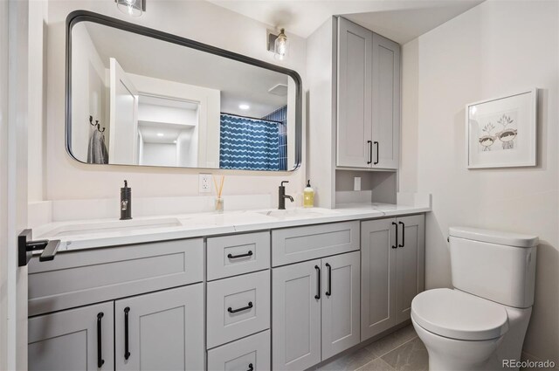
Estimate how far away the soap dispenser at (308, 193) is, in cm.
198.8
